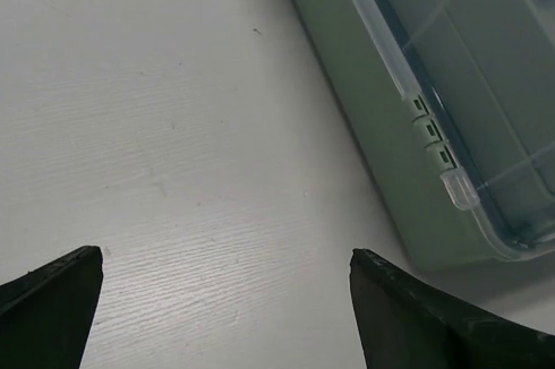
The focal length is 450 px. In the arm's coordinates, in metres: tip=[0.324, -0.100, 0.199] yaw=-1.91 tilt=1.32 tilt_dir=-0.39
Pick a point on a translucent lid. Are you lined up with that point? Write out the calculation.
Translucent lid: at (488, 23)
Spot straight below the gripper: (178, 339)
Offset right in the picture ≈ 0.153 m
Offset up in the picture ≈ 0.156 m
Picture right, in the arm's axes = (cos(yaw), sin(yaw)) = (cos(-1.91), sin(-1.91)) = (-0.333, -0.943)
Picture up, in the arm's axes = (-sin(yaw), cos(yaw)) = (0.943, -0.333)
Move = offset right × picture right + offset up × picture up = 0.153 × (-0.333, -0.943) + 0.156 × (0.943, -0.333) = (0.096, -0.196) m
Target = tip + move = (0.324, -0.100) + (0.096, -0.196) = (0.420, -0.296) m
Distance to move = √(0.096² + (-0.196)²) = 0.218 m
Lined up (within 0.02 m)? 0.218 ≥ 0.02, so no
